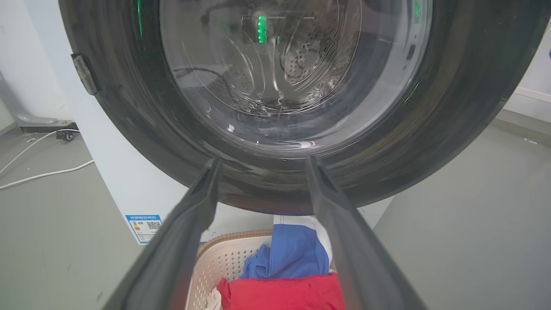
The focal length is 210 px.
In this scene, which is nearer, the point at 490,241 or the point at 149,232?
the point at 149,232

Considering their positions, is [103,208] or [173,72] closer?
[173,72]

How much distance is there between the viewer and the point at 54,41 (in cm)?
23.5

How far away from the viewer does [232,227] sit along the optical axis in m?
0.479

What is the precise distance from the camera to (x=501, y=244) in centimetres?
58.1

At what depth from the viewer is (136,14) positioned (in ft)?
0.738

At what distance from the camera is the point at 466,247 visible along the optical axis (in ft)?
1.879

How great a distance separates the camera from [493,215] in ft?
2.196

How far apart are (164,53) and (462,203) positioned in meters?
0.968

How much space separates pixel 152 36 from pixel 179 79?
0.186 ft

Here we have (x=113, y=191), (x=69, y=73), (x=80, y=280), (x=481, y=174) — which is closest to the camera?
(x=69, y=73)

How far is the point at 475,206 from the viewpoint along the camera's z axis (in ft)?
2.298

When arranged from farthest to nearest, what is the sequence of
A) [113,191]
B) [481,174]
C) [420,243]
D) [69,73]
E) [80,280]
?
[481,174] > [420,243] > [80,280] > [113,191] > [69,73]

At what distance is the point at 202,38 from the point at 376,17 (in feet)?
0.802

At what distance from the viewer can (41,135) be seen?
86.6 cm

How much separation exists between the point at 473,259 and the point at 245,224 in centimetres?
63.0

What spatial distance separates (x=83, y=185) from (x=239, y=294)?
655mm

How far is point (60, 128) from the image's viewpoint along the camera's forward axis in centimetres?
85.1

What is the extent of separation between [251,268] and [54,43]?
0.445 m

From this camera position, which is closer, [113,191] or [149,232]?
[113,191]

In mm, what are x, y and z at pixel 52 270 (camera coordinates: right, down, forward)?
(-515, 284, 458)

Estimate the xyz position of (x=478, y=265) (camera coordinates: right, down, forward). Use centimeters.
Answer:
(55.4, 31.4, 53.2)

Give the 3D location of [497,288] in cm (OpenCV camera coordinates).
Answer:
(56.3, 35.1, 48.1)
